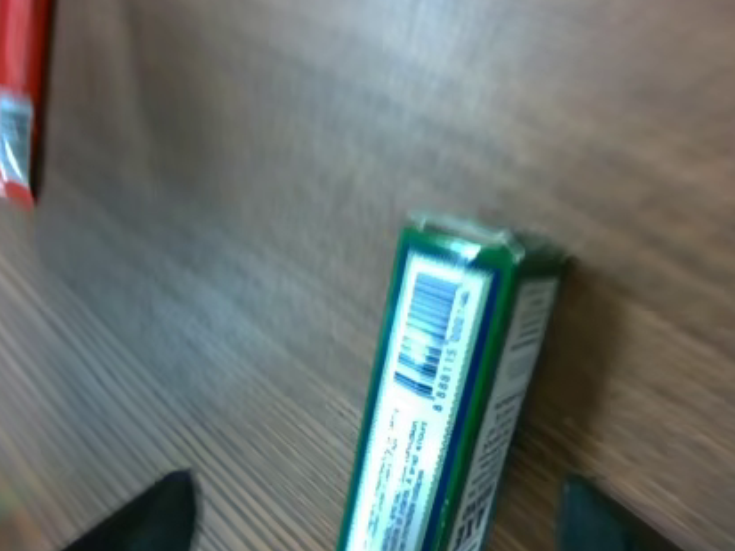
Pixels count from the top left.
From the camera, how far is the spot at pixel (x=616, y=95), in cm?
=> 12.1 cm.
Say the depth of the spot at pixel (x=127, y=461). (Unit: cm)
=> 22.2 cm.
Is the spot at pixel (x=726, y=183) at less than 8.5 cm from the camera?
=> No.
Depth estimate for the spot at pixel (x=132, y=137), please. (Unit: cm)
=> 20.5 cm.
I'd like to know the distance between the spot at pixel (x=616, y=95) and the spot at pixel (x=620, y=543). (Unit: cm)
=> 9.0 cm.
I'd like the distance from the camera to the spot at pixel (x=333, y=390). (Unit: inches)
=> 6.6 in.
